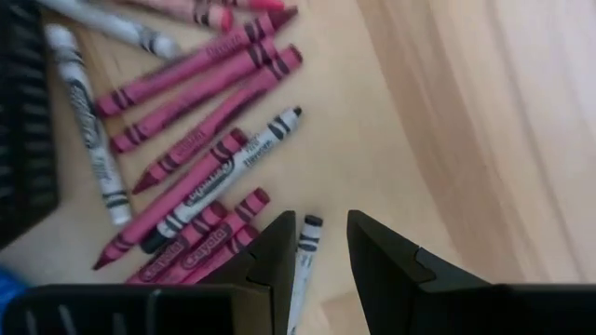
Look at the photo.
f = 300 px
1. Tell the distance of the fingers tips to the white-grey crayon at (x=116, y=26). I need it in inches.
4.4 in
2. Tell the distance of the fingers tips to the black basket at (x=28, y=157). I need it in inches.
4.5 in
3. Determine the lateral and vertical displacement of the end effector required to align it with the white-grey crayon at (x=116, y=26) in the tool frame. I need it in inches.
3.3 in left and 2.7 in up
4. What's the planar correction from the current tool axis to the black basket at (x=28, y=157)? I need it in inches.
4.4 in left and 0.8 in up
